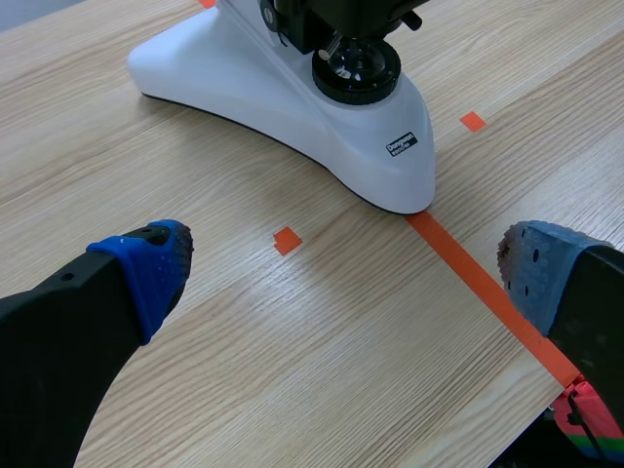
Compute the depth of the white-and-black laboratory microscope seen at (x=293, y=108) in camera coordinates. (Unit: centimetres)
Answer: 28.6
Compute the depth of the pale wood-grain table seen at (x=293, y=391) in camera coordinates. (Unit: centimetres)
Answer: 25.9
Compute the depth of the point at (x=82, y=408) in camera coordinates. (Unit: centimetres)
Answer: 7.4
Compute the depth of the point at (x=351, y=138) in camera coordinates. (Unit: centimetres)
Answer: 27.5
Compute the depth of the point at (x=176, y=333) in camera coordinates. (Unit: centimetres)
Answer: 27.5
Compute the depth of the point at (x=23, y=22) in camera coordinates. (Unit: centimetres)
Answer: 42.2
